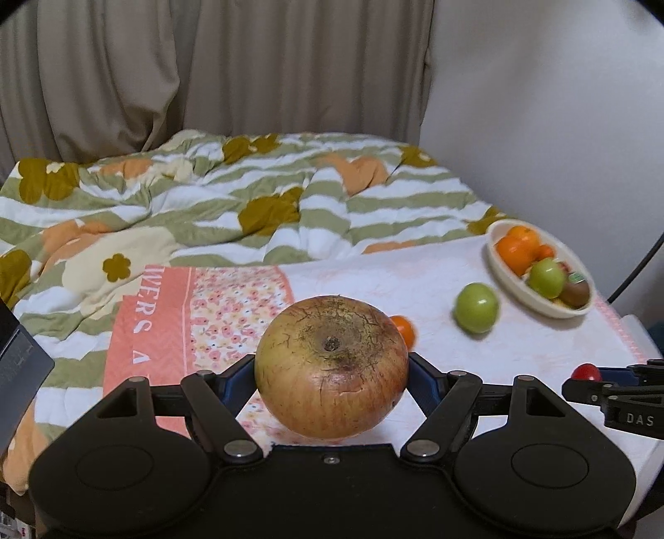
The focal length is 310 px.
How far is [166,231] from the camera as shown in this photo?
0.614 metres

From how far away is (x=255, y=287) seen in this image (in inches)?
12.88

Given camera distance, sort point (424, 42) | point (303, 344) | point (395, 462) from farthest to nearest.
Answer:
point (424, 42)
point (303, 344)
point (395, 462)

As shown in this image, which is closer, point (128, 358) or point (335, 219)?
point (128, 358)

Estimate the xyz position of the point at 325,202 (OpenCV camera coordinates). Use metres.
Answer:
(-0.018, -0.208, 0.724)

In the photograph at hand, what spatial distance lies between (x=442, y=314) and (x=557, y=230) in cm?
81.4

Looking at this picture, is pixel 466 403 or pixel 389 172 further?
pixel 389 172

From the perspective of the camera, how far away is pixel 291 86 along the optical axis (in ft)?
3.683

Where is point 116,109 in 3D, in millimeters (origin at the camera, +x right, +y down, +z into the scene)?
(-833, -692, 826)

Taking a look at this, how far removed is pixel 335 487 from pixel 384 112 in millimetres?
1616

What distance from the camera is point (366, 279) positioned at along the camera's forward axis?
0.354 m

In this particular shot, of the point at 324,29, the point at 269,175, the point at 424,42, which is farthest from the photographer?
the point at 424,42

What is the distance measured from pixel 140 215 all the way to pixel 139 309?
55.7 cm

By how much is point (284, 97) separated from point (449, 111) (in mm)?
716

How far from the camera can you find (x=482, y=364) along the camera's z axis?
0.936ft

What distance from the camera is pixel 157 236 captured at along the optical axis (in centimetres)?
60.1

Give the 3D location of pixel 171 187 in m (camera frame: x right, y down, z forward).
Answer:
(-0.438, -0.278, 0.733)

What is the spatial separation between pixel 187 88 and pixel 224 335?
1.182 m

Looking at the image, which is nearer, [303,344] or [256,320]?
[303,344]

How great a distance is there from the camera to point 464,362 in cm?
28.5

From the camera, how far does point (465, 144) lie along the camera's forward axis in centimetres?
109.6

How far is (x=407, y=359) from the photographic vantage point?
130 mm

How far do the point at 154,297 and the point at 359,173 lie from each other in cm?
75.1
